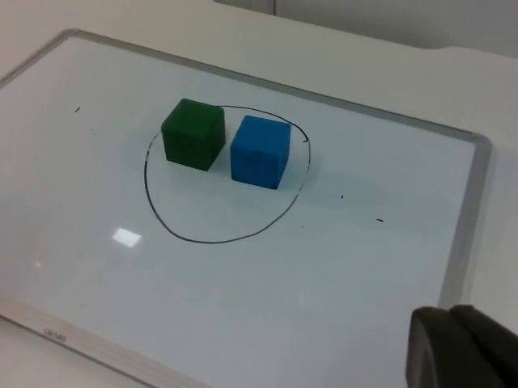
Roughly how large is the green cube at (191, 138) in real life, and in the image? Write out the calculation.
Real size ≈ 6.6 cm
Opposite edges: (185, 165), (201, 103)
Apparent size = sqrt((201 - 185)^2 + (165 - 103)^2) = 64 px
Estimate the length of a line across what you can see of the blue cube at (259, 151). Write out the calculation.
Real size ≈ 6.7 cm
Opposite edges: (252, 185), (266, 119)
Apparent size = sqrt((266 - 252)^2 + (185 - 119)^2) = 67 px
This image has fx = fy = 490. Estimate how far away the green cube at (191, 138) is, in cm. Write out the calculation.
Distance from the camera = focal length * real size / apparent size = 490 * 6.6 / 64 = 50.5 cm
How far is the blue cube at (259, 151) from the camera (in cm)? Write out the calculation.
Distance from the camera = focal length * real size / apparent size = 490 * 6.7 / 67 = 49.0 cm
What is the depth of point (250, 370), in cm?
37.7
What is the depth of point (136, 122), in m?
0.570
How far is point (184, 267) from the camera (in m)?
0.439
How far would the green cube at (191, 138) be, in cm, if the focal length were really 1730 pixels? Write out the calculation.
Distance from the camera = focal length * real size / apparent size = 1730 * 6.6 / 64 = 178.4 cm
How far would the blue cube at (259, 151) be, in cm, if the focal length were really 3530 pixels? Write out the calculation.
Distance from the camera = focal length * real size / apparent size = 3530 * 6.7 / 67 = 353.0 cm
